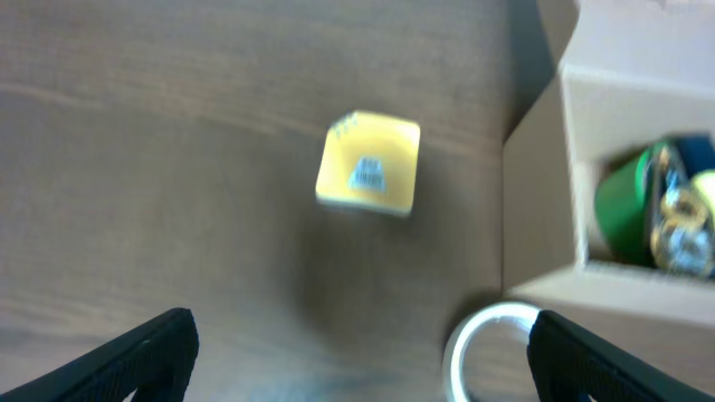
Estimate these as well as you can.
nearer the camera, point 201,68 or point 74,222 ... point 74,222
point 282,155 camera distance (centimetres) ... 31.4
spatial distance point 188,236 to point 201,68 (centimetres) ... 16.8
depth to point 110,109 (centimetres) ... 32.2
sensor-to-point 611,315 distance (centimetres) ... 27.8
